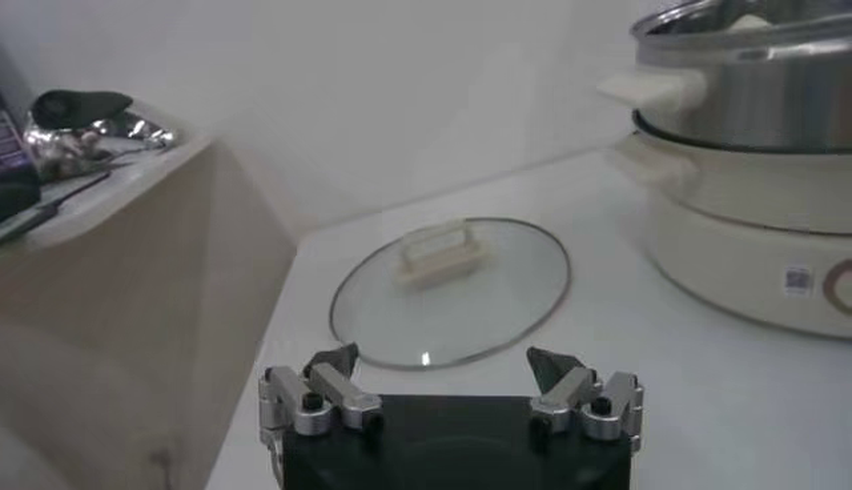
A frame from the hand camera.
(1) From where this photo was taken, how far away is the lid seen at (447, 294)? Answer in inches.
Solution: 19.1 inches
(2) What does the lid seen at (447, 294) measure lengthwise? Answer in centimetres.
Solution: 27.2 centimetres
